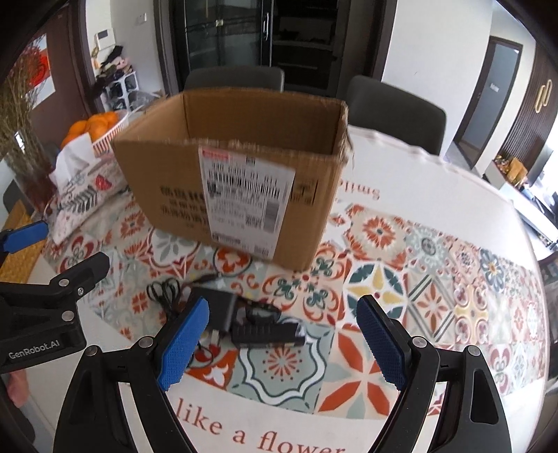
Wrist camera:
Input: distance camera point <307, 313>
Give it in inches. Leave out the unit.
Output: 9.0
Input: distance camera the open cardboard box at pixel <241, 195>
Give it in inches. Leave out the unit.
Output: 6.8
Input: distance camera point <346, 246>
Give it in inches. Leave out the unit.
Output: 11.0
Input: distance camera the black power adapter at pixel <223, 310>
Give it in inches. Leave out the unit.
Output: 7.8
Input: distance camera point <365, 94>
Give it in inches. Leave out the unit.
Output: 21.8
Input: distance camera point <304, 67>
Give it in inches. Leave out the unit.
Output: 93.3
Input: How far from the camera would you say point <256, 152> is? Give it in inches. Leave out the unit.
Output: 5.3
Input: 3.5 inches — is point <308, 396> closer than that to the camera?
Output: no
